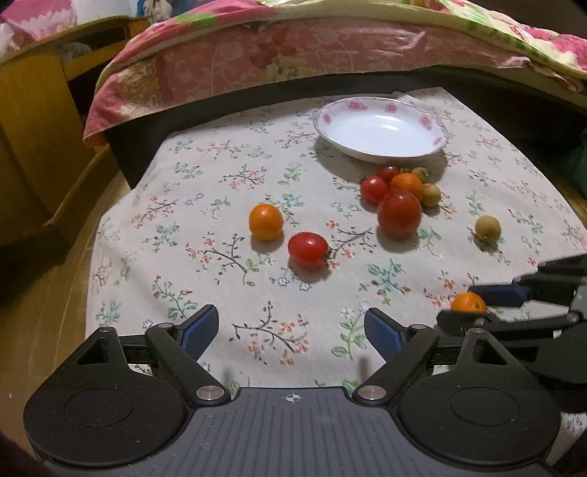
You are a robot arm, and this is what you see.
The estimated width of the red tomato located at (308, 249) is 0.03 meters.
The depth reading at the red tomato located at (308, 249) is 0.21 meters.
